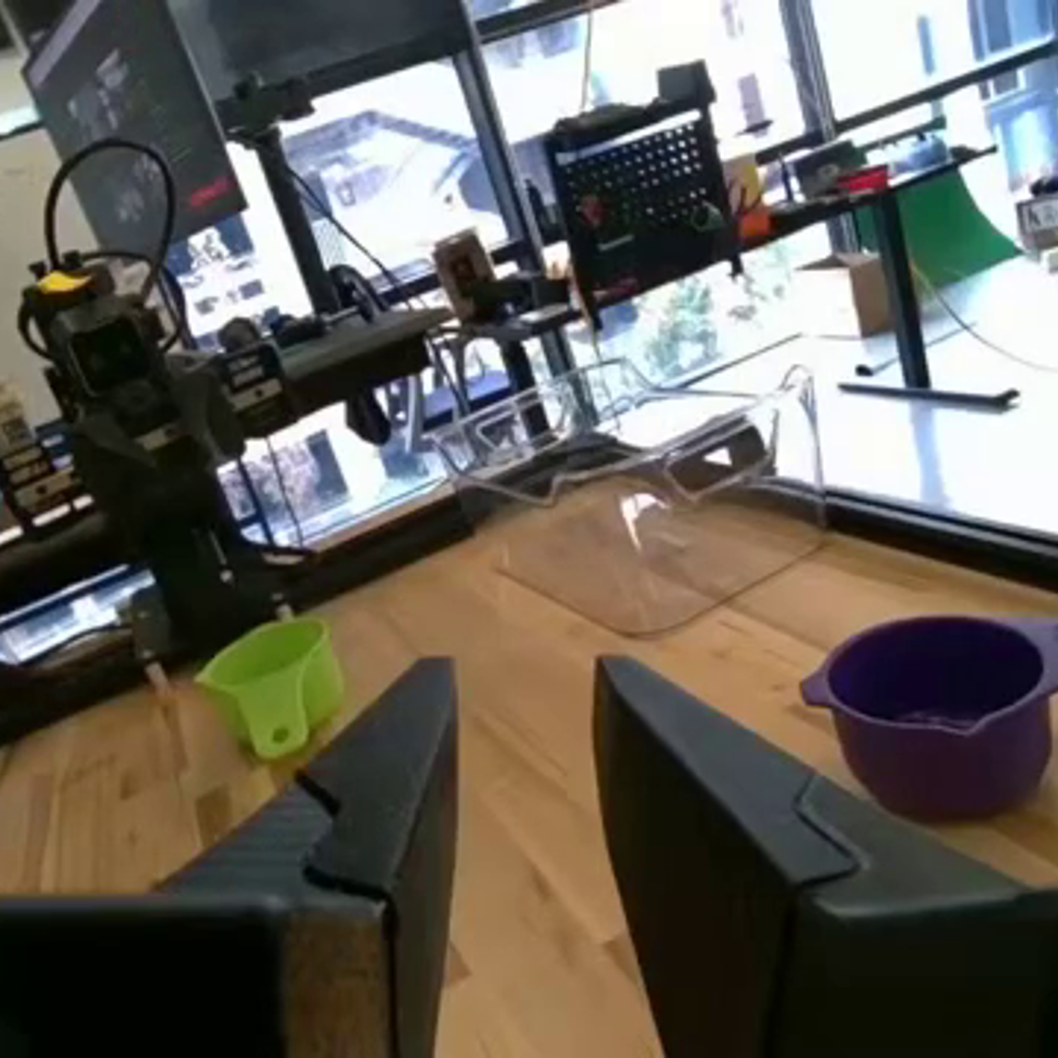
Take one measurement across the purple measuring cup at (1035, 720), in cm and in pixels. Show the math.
Real span: about 6.0 cm
Endpoints: (1035, 621), (1035, 789)
Apparent span = 789 - 621 = 168 px
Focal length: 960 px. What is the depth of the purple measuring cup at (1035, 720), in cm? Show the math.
Depth = focal length * real span / apparent span = 960 * 6.0 / 168 = 34.3 cm
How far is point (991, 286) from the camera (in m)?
4.03
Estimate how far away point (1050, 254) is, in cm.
408.2
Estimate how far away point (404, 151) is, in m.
3.51
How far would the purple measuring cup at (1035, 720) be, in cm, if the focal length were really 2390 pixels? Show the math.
Depth = focal length * real span / apparent span = 2390 * 6.0 / 168 = 85.4 cm
